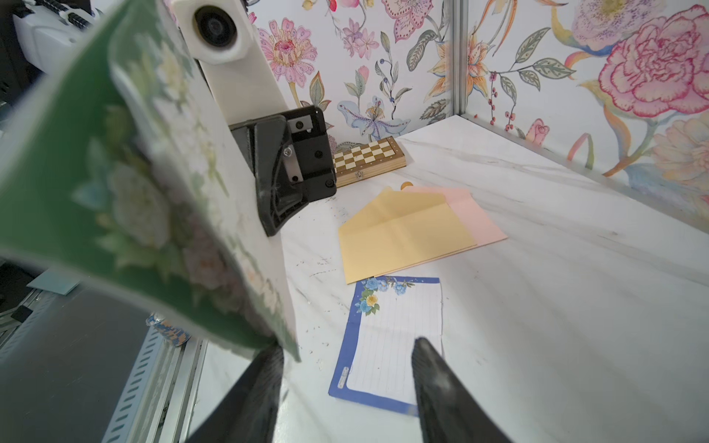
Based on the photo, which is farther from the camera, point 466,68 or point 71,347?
point 466,68

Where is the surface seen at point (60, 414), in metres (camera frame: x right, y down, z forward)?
(-0.434, 0.287, 0.377)

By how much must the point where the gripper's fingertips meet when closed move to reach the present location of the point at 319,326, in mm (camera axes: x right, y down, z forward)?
(-40, 108, 273)

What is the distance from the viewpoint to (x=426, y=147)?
660 millimetres

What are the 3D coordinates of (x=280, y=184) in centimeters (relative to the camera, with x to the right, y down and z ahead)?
(-4.5, -1.8, 16.7)

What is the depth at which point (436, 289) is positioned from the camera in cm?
36.1

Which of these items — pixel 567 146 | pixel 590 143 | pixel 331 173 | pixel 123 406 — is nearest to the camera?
pixel 331 173

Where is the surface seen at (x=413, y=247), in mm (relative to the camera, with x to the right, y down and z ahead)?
(115, 57, 429)

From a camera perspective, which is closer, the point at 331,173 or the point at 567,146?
the point at 331,173

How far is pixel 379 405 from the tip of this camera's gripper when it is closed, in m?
0.24

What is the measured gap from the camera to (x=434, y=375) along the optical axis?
77mm

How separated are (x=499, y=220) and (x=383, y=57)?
0.53m

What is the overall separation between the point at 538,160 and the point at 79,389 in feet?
2.97

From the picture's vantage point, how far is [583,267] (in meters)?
0.33

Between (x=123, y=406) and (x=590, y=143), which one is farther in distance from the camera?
(x=590, y=143)

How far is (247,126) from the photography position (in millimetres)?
167

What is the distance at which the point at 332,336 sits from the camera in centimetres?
35.1

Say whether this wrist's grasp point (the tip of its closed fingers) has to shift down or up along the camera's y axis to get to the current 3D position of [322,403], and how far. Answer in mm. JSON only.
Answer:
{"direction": "down", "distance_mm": 161}

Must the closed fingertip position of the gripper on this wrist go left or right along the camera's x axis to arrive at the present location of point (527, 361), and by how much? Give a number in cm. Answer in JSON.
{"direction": "right", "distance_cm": 19.9}

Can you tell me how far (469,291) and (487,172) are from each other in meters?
0.28

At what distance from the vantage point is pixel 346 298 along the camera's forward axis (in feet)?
1.28

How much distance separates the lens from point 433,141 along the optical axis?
0.67m

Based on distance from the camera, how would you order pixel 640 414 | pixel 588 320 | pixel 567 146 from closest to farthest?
pixel 640 414 → pixel 588 320 → pixel 567 146

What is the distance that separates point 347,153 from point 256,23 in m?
0.36

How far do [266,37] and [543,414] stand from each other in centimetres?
80.0

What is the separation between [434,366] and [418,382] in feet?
0.09

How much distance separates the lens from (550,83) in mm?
494
